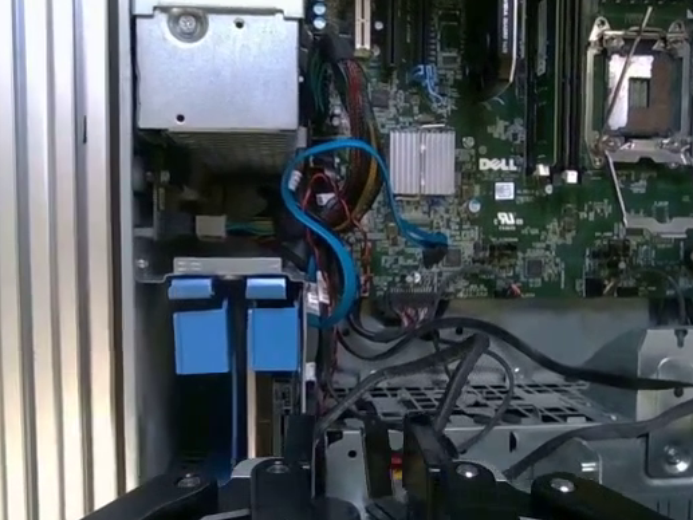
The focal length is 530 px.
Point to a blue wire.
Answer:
(287, 196)

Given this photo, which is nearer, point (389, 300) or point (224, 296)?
point (224, 296)

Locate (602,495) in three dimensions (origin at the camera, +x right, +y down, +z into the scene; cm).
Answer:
(5.0, 4.6, 10.5)

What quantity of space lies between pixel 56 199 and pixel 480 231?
29.1cm

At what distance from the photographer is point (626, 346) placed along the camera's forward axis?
0.316 metres

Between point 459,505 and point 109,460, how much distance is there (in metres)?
0.334

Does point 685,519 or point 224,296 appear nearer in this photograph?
point 224,296

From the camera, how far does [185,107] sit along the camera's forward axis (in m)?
0.203

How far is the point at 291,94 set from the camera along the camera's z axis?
0.209 m

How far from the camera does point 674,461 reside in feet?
1.005

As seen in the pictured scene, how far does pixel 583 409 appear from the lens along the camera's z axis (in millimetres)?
326

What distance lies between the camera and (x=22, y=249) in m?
0.348

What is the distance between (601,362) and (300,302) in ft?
0.690

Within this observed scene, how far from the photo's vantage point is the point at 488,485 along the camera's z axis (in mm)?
105

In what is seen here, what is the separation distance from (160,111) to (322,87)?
0.144 meters

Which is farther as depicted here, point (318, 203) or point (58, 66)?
point (58, 66)

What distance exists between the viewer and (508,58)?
29.8 centimetres

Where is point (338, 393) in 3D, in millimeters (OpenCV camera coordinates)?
(-6, 89, 351)
